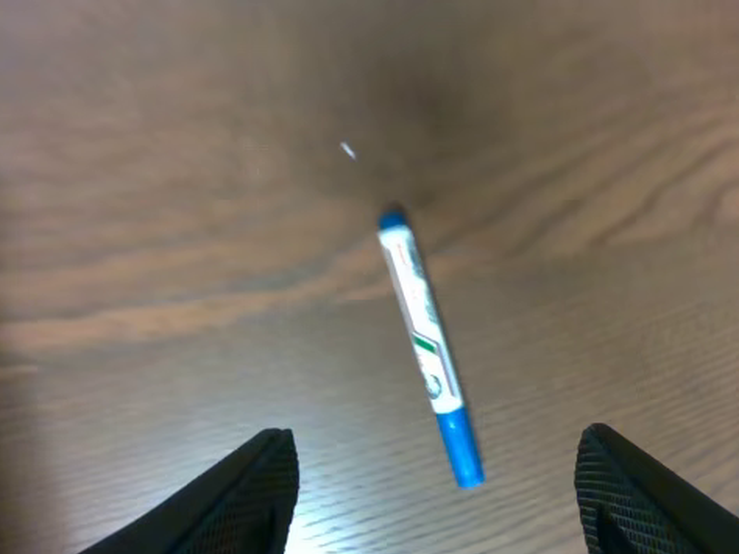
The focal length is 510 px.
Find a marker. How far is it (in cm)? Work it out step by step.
Location: (410, 281)
Endpoints: (388, 211), (473, 485)
Apparent span = √((473 - 388)² + (485 - 211)²) = 287 px
True span ≈ 14.3 cm
Depth = focal length × true span / apparent span = 510 × 14.3 / 287 = 25.4 cm
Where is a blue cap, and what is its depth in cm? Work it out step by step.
Location: (456, 426)
Endpoints: (451, 413), (472, 486)
Apparent span = √((472 - 451)² + (486 - 413)²) = 76 px
True span ≈ 3.8 cm
Depth = focal length × true span / apparent span = 510 × 3.8 / 76 = 25.5 cm
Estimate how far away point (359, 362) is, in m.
0.256
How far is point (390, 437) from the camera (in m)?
0.255
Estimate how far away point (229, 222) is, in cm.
25.3
